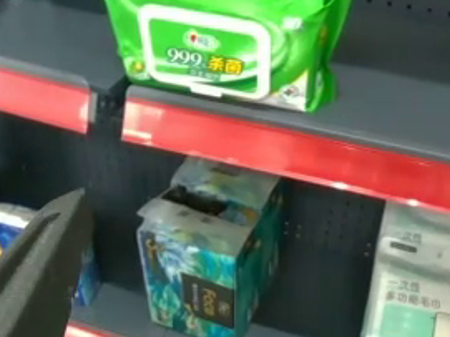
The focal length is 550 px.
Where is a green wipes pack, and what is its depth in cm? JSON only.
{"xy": [225, 29], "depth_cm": 42.5}
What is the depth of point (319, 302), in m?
0.813
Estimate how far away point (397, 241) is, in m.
0.755
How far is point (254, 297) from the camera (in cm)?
75.3
